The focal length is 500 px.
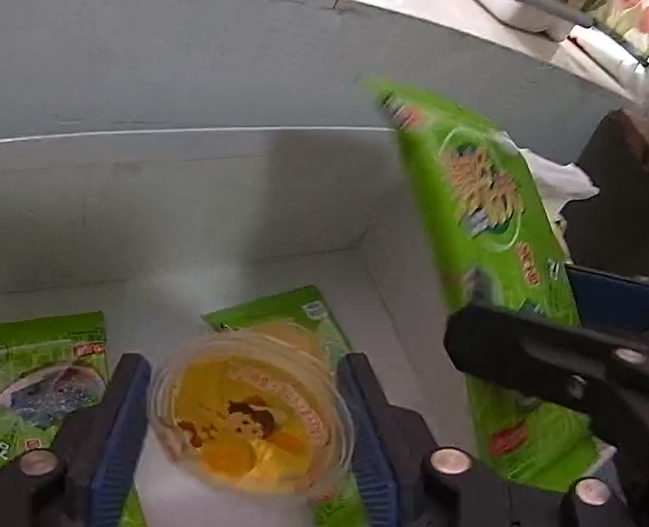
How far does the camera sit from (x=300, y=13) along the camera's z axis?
0.341 m

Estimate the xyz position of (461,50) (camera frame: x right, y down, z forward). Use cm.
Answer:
(13.4, -19.5, 42.7)

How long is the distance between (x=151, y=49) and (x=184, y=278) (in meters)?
0.169

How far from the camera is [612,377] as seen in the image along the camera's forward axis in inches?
3.68

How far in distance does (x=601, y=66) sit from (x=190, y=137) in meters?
0.664

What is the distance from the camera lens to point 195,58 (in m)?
0.339

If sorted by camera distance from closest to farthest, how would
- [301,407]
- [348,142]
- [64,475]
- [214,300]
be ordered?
[64,475] < [301,407] < [348,142] < [214,300]

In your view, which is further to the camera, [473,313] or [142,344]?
[142,344]

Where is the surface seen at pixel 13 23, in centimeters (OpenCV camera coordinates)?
(-20.2, -16.0, 25.6)

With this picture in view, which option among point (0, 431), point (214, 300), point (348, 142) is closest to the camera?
point (0, 431)

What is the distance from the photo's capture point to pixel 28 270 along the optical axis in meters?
0.229

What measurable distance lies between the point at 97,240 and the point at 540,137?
0.550 meters

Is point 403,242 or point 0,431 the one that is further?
point 403,242

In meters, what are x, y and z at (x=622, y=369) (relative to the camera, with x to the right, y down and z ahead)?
(0.064, 0.023, 0.091)

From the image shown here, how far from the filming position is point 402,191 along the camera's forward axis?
0.316 metres

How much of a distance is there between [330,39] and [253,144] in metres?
0.191

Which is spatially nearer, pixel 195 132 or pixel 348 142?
pixel 195 132

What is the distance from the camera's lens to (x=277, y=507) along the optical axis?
0.238 metres

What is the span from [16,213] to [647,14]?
2.456ft

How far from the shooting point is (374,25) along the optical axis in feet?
1.224

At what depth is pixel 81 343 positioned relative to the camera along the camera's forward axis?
0.764 ft

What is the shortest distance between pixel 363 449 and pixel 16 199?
0.180 meters

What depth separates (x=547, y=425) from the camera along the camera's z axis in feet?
0.453
